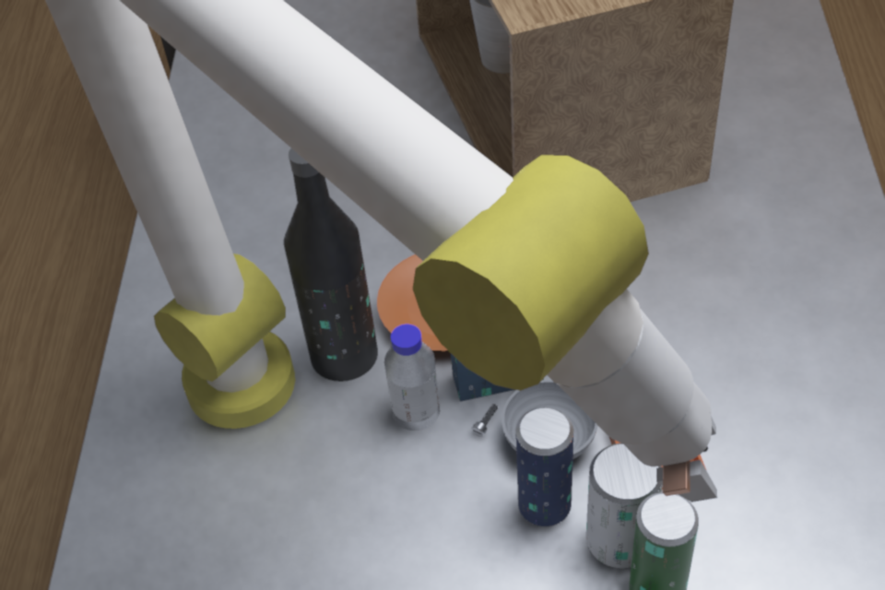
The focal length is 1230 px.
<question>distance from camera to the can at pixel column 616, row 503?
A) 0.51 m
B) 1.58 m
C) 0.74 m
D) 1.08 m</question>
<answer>D</answer>
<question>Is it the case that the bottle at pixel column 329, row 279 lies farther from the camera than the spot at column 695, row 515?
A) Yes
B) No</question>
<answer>A</answer>
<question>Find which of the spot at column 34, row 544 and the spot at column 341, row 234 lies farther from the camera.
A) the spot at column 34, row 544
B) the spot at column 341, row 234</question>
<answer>A</answer>
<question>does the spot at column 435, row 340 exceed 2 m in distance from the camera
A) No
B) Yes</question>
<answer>A</answer>
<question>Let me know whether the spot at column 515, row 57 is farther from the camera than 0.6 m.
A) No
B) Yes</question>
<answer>B</answer>
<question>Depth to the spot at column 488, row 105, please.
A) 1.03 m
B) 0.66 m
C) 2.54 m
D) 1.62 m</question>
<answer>D</answer>
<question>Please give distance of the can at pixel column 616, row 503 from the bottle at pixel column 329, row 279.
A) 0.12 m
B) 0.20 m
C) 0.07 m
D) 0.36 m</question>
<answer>D</answer>
